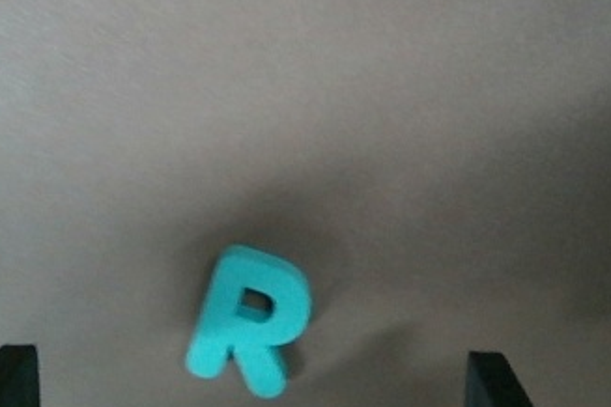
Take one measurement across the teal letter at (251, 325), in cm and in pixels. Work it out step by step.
Actual span ≈ 2.9 cm
Edge pixels: (239, 364), (275, 256)
Apparent span = √((275 - 239)² + (364 - 256)²) = 114 px
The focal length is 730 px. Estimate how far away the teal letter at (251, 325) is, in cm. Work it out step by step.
Distance from the camera = focal length · actual span / apparent span = 730 · 2.9 / 114 = 18.6 cm
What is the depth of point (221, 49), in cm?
17.4
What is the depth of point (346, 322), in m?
0.18
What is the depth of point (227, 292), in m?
0.18
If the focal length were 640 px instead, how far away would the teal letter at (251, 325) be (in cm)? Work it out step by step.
Distance from the camera = focal length · actual span / apparent span = 640 · 2.9 / 114 = 16.3 cm
